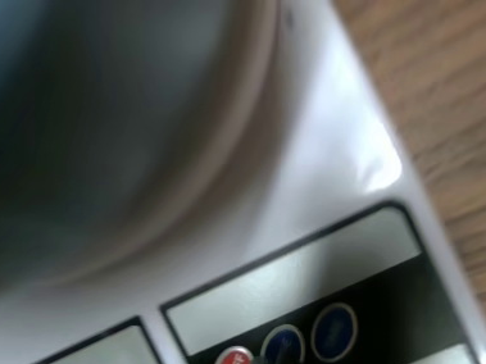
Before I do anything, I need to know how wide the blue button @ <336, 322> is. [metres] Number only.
0.011
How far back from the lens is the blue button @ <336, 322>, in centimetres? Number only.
10.4
